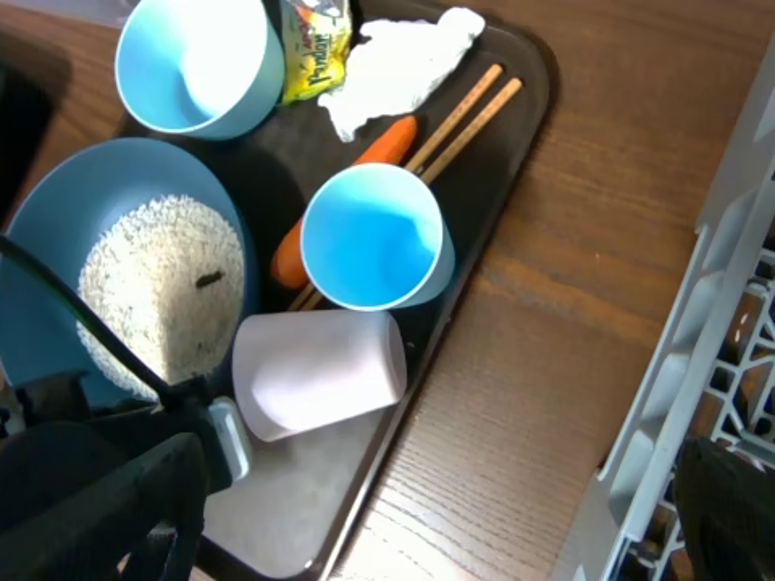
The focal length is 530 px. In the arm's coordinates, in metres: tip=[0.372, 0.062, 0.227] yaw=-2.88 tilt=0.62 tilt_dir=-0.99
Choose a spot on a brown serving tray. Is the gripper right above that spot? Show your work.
Brown serving tray: at (281, 517)
Spot straight below the gripper: (531, 402)
Error right in the picture: about -0.165 m
Error up in the picture: about -0.079 m
Picture right, in the arm's axes = (cos(yaw), sin(yaw)) = (cos(-2.88), sin(-2.88)) = (-0.966, -0.259)
Picture up, in the arm's axes = (-sin(yaw), cos(yaw)) = (0.259, -0.966)
Move = error right * picture right + error up * picture up = -0.165 * (-0.966, -0.259) + (-0.079) * (0.259, -0.966) = (0.139, 0.119) m
Target = tip + move = (0.372, 0.062) + (0.139, 0.119) = (0.511, 0.181) m
Distance to move = sqrt(0.139^2 + 0.119^2) = 0.183 m
Lined up (within 0.02 m)? 0.183 >= 0.02, so no
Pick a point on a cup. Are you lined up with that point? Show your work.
Cup: at (317, 357)
Spot straight below the gripper: (531, 402)
Error right in the picture: about -0.111 m
Error up in the picture: about 0.026 m
Picture right, in the arm's axes = (cos(yaw), sin(yaw)) = (cos(-2.88), sin(-2.88)) = (-0.966, -0.259)
Picture up, in the arm's axes = (-sin(yaw), cos(yaw)) = (0.259, -0.966)
Move = error right * picture right + error up * picture up = -0.111 * (-0.966, -0.259) + 0.026 * (0.259, -0.966) = (0.114, 0.004) m
Target = tip + move = (0.372, 0.062) + (0.114, 0.004) = (0.486, 0.066) m
Distance to move = sqrt(0.114^2 + 0.004^2) = 0.114 m
Lined up (within 0.02 m)? 0.114 >= 0.02, so no
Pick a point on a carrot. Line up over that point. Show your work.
Carrot: at (393, 144)
Spot straight below the gripper: (531, 402)
Error right in the picture: about -0.085 m
Error up in the picture: about 0.163 m
Picture right, in the arm's axes = (cos(yaw), sin(yaw)) = (cos(-2.88), sin(-2.88)) = (-0.966, -0.259)
Picture up, in the arm's axes = (-sin(yaw), cos(yaw)) = (0.259, -0.966)
Move = error right * picture right + error up * picture up = -0.085 * (-0.966, -0.259) + 0.163 * (0.259, -0.966) = (0.124, -0.135) m
Target = tip + move = (0.372, 0.062) + (0.124, -0.135) = (0.496, -0.073) m
Distance to move = sqrt(0.124^2 + (-0.135)^2) = 0.183 m
Lined up to begin with (within 0.02 m)? 0.183 >= 0.02, so no
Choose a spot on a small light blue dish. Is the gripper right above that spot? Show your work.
Small light blue dish: at (199, 55)
Spot straight below the gripper: (531, 402)
Error right in the picture: about -0.241 m
Error up in the picture: about 0.250 m
Picture right, in the arm's axes = (cos(yaw), sin(yaw)) = (cos(-2.88), sin(-2.88)) = (-0.966, -0.259)
Picture up, in the arm's axes = (-sin(yaw), cos(yaw)) = (0.259, -0.966)
Move = error right * picture right + error up * picture up = -0.241 * (-0.966, -0.259) + 0.250 * (0.259, -0.966) = (0.298, -0.179) m
Target = tip + move = (0.372, 0.062) + (0.298, -0.179) = (0.670, -0.117) m
Distance to move = sqrt(0.298^2 + (-0.179)^2) = 0.348 m
Lined up (within 0.02 m)? 0.348 >= 0.02, so no
